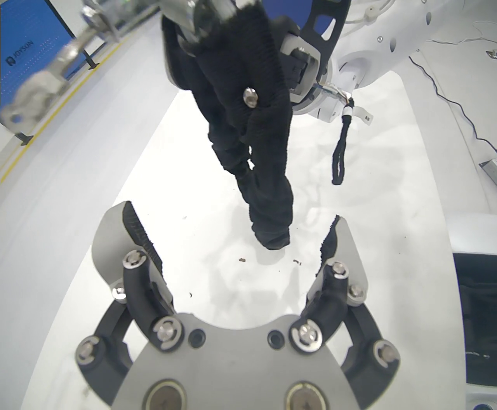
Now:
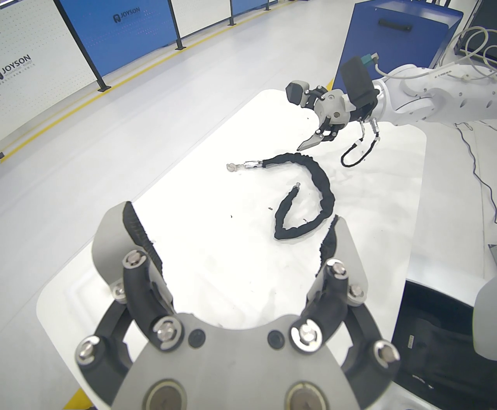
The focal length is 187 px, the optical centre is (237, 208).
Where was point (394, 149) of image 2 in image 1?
[373, 106]
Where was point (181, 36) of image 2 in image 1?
[90, 54]
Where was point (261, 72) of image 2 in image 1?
hidden
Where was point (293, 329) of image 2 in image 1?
on the gripper
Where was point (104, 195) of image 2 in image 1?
[64, 263]
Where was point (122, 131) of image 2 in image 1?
[59, 181]
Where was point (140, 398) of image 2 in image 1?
on the gripper
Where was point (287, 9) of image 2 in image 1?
out of view
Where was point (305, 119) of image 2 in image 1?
hidden
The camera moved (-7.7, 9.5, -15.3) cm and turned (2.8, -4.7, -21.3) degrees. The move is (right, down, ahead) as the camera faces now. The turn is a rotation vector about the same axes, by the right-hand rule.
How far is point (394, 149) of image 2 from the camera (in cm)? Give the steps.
Same point in image 1: (373, 106)
Lens distortion: too large to triangulate
Depth: about 51.2 cm
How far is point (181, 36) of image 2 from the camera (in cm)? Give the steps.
Same point in image 1: (90, 54)
Lens distortion: too large to triangulate
Depth: about 287.4 cm
